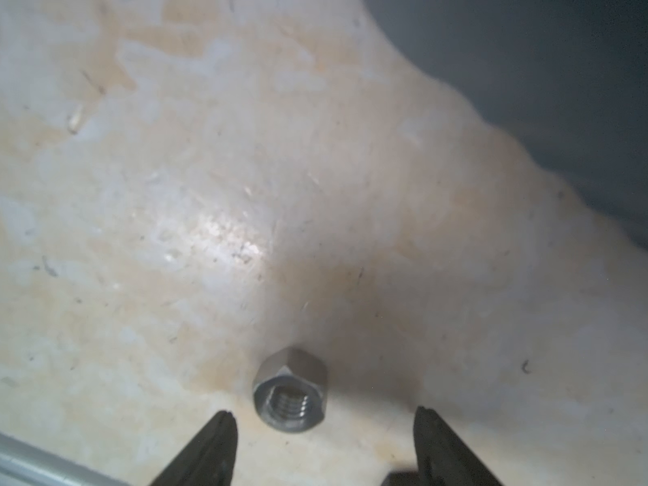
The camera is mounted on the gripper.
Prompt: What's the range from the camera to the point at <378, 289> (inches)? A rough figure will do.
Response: 3

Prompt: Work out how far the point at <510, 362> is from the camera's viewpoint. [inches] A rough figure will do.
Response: 4

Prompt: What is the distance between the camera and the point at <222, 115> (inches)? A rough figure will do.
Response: 3

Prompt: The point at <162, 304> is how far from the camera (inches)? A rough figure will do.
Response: 4

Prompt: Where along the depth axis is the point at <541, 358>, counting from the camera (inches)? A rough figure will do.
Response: 3

